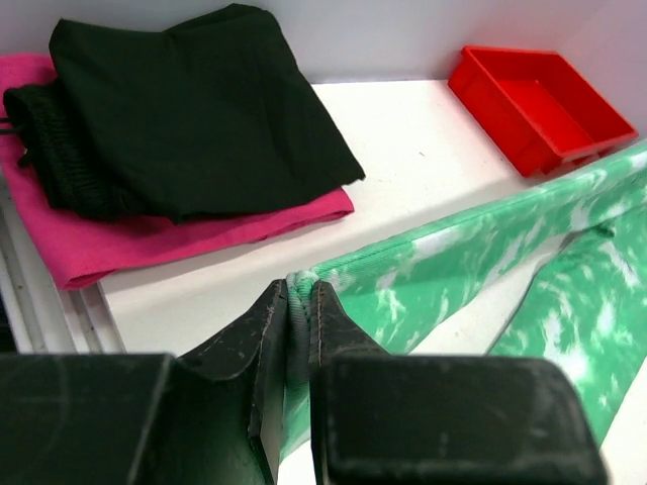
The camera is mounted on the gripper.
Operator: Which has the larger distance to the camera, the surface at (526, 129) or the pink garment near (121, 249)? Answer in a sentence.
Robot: Between the surface at (526, 129) and the pink garment near (121, 249), the one lying at greater depth is the surface at (526, 129).
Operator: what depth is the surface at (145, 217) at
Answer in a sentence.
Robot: The z-distance from the camera to the surface at (145, 217) is 14 inches.
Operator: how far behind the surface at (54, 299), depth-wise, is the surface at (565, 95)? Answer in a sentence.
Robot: With the surface at (54, 299) set to zero depth, the surface at (565, 95) sits at 25 inches.
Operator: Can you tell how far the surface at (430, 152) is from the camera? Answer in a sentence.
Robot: In camera coordinates, the surface at (430, 152) has a depth of 26 inches.
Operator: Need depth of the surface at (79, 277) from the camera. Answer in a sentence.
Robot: The camera sees the surface at (79, 277) at a depth of 12 inches.
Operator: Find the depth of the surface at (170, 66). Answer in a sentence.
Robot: The camera is separated from the surface at (170, 66) by 16 inches.
